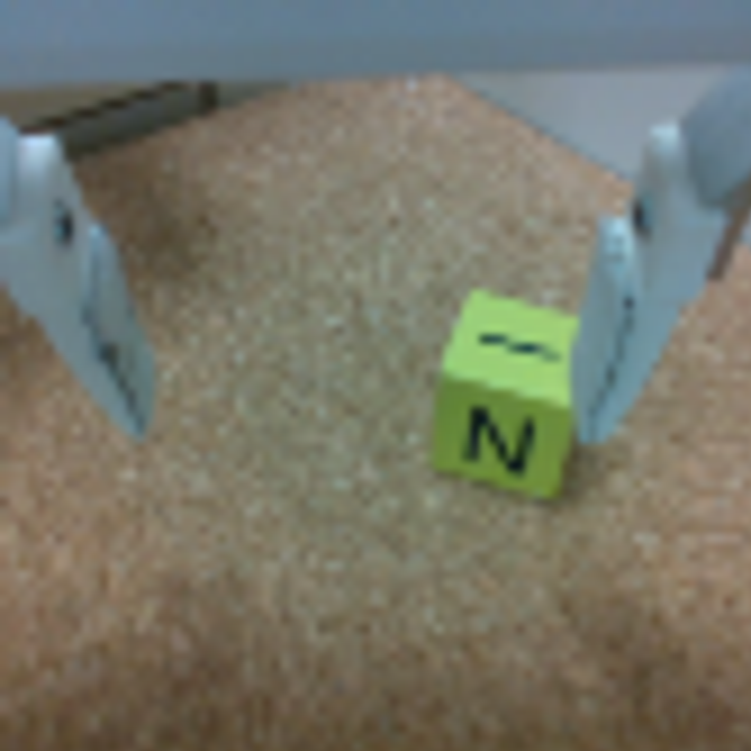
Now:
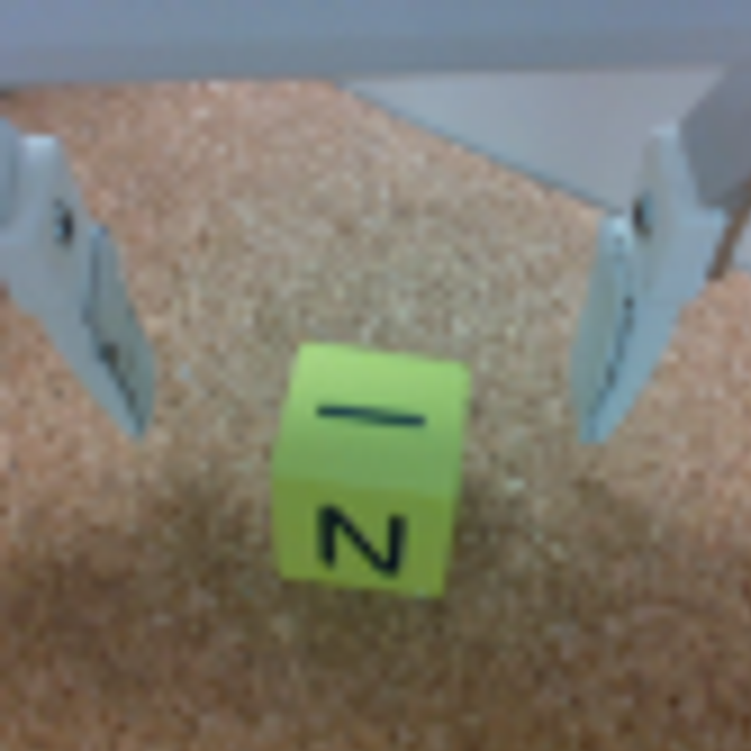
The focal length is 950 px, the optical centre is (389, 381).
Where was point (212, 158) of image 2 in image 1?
[408, 160]
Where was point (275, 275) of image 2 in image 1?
[449, 254]
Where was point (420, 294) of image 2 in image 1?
[565, 284]
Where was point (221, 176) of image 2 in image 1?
[413, 175]
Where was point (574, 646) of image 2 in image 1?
[656, 550]
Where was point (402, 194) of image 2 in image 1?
[560, 204]
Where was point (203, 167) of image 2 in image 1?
[399, 167]
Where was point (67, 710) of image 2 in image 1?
[271, 528]
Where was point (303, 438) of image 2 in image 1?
[466, 355]
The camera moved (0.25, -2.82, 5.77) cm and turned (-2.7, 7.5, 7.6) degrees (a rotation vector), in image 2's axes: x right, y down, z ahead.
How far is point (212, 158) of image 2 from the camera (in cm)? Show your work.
In image 1: (408, 160)
Lens distortion: small
With the camera's turn undone = (408, 160) rotated by (2.7, -7.5, -7.6) degrees = (250, 118)
Parallax in y = 118 - 158 = -40 px
Pixels from centre = 118 - 381 = -263 px
Depth = (focal length * move down - pixels from centre * move ahead) / parallax = (950 * (-2.82) - (-263) * 5.77) / (-40) = (-2679 - (-1517.51)) / (-40) = -1161.49 / (-40) = 29.0 cm
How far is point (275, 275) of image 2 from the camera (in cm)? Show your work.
In image 1: (449, 254)
Lens distortion: small
With the camera's turn undone = (449, 254) rotated by (2.7, -7.5, -7.6) degrees = (304, 209)
Parallax in y = 209 - 275 = -66 px
Pixels from centre = 209 - 381 = -172 px
Depth = (focal length * move down - pixels from centre * move ahead) / parallax = (950 * (-2.82) - (-172) * 5.77) / (-66) = (-2679 - (-992.44)) / (-66) = -1686.56 / (-66) = 25.6 cm
